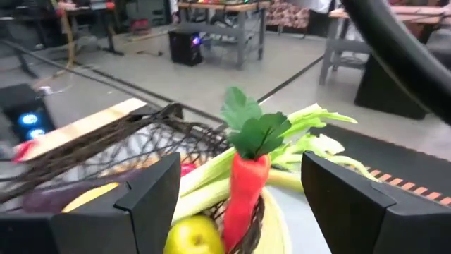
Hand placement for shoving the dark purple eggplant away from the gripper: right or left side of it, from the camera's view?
right

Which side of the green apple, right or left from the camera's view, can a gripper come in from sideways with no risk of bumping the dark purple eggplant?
right

